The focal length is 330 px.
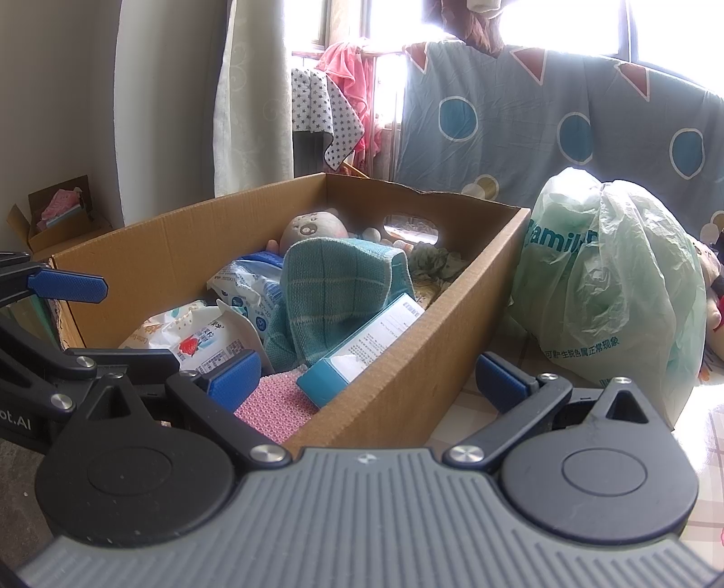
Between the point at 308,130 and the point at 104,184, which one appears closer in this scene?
the point at 104,184

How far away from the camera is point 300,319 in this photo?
25.7 cm

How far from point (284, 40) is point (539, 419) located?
0.965 meters

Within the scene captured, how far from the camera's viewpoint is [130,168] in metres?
0.643

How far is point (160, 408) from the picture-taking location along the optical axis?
0.078 m

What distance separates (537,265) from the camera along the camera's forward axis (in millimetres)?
279

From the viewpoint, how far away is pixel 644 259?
201 mm

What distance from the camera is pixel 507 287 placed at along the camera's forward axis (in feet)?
0.951

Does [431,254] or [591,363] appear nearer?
[591,363]

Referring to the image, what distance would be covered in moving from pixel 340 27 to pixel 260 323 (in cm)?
225.1

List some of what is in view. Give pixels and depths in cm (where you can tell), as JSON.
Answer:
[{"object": "cardboard box", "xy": [407, 376], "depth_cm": 13.6}, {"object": "plush toy", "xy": [315, 226], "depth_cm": 38.7}, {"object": "teal checked cloth", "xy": [335, 290], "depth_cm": 26.5}, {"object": "small open box", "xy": [59, 217]}, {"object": "pink sponge cloth", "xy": [276, 407], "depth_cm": 20.0}, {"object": "stuffed green plastic bag", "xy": [607, 281], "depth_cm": 22.2}]

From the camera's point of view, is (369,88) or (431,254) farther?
(369,88)

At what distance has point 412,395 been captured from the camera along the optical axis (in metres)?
0.150

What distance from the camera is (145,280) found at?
28.2cm

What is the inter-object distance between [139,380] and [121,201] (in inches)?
30.59

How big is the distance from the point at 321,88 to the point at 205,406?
1225 millimetres

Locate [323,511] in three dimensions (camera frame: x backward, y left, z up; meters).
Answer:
(-0.044, 0.006, -0.036)

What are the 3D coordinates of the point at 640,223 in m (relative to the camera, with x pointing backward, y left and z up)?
(-0.218, -0.242, 0.050)
